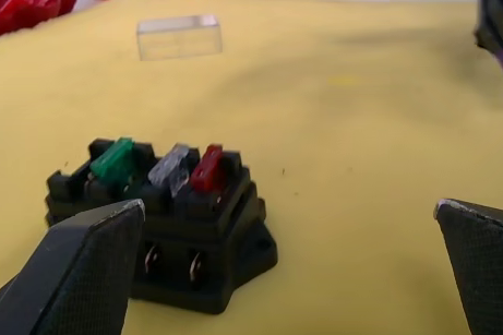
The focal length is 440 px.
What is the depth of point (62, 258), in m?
0.068
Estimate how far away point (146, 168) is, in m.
0.150
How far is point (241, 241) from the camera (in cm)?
13.8
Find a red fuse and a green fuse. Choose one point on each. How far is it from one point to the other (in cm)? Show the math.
Red fuse: at (207, 168), depth ≈ 13.0 cm
Green fuse: at (112, 159), depth ≈ 13.9 cm
Gap across the image ≈ 3.1 cm
Depth gap = 13.9 - 13.0 = 0.9 cm
Distance = √(gap across the image² + depth gap²) = √(3.1² + 0.9²) = 3.2 cm
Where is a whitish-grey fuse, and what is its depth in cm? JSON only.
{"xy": [170, 166], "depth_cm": 13.4}
